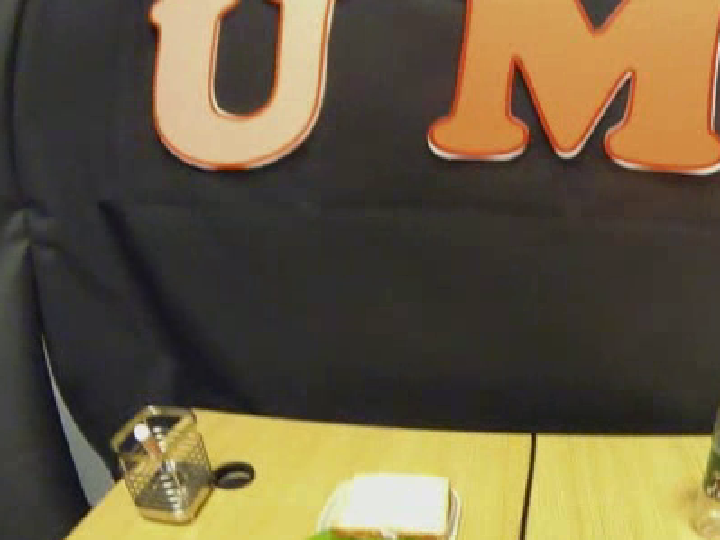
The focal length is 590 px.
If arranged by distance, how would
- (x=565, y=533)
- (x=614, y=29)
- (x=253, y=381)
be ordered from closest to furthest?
(x=565, y=533) < (x=614, y=29) < (x=253, y=381)

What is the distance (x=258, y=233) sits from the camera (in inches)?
31.90

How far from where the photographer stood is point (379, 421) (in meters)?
0.839

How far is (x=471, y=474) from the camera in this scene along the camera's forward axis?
618mm

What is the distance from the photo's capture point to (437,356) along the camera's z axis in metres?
0.775

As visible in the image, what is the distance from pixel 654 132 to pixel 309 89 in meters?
0.442

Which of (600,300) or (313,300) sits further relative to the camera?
(313,300)

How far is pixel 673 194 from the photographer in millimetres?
611

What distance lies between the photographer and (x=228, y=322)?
0.873 metres

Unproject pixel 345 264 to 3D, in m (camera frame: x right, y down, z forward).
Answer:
(-0.020, -0.008, 0.777)

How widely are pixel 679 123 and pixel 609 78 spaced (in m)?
0.105

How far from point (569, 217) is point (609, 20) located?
0.925ft

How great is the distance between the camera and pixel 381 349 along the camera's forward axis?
2.617 feet

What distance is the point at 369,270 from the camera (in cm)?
76.8

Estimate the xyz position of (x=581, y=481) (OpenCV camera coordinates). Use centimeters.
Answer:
(23.4, 27.0, 56.8)

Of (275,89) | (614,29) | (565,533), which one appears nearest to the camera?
(565,533)

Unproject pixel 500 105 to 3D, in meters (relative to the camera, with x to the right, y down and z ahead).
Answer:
(0.155, -0.226, 0.657)

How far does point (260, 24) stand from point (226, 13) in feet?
0.216

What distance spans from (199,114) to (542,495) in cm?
72.8

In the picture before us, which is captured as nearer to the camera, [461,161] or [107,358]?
[461,161]

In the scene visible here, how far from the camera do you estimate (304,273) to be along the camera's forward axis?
80.2cm

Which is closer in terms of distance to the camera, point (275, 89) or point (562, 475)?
point (562, 475)

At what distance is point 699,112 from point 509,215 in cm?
27.3
